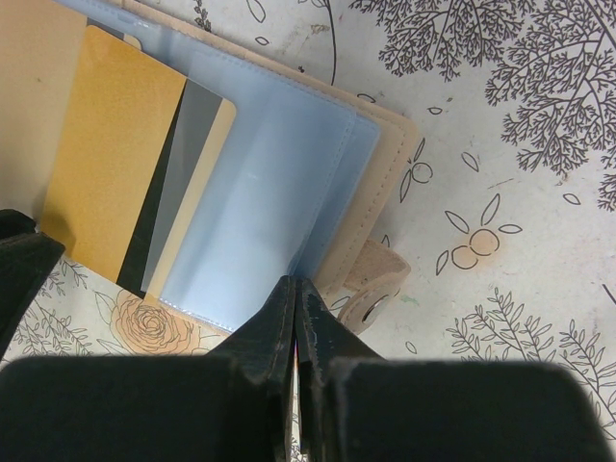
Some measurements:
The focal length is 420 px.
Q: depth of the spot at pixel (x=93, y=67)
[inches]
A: 5.3
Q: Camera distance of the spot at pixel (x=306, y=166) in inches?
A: 5.3
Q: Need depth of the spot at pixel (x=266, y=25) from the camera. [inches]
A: 5.1
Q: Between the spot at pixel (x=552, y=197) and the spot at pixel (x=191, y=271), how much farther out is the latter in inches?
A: 1.0
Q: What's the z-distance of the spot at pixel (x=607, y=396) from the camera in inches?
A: 5.9
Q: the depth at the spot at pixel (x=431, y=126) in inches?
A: 5.1
